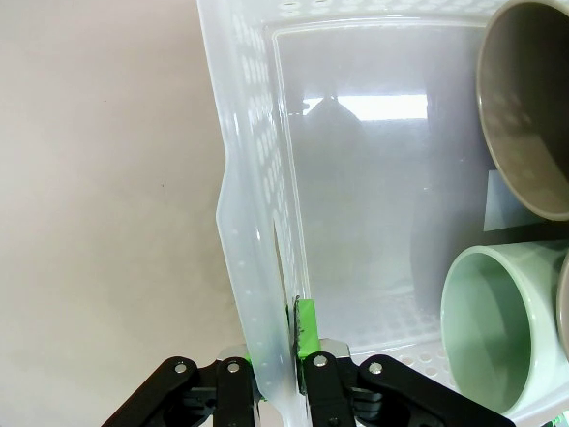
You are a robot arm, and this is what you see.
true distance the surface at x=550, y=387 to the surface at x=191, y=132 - 23.0 centimetres
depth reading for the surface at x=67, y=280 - 20.1 centimetres
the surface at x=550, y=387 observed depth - 12.1 centimetres
